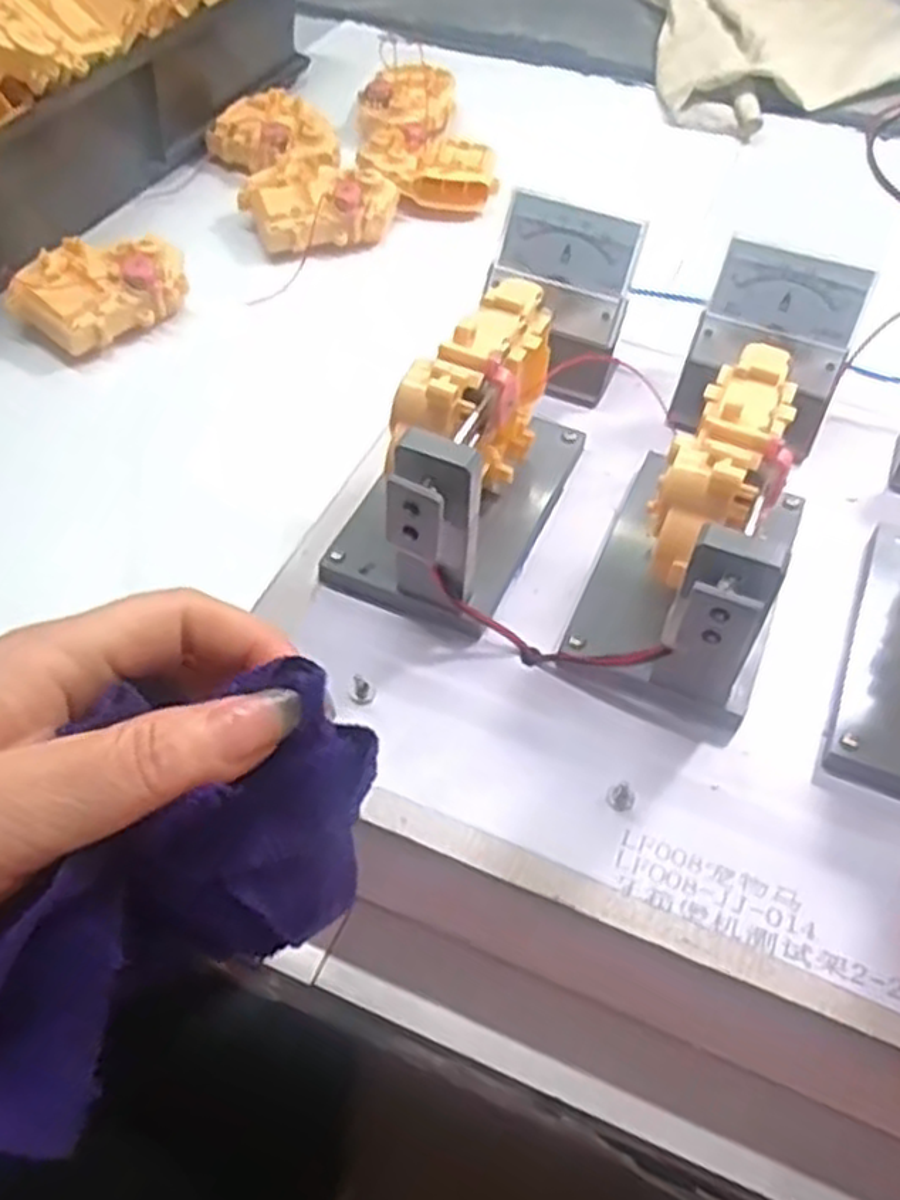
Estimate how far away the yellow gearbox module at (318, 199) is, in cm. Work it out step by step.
Edges: (240, 209), (399, 190)
Actual span: about 10.9 cm
Span in pixels = sqrt((399 - 240)^2 + (209 - 190)^2) = 160 px
Focal length: about 940 px
Distance from the camera = focal length * actual span / span in pixels = 940 * 10.9 / 160 = 64.0 cm
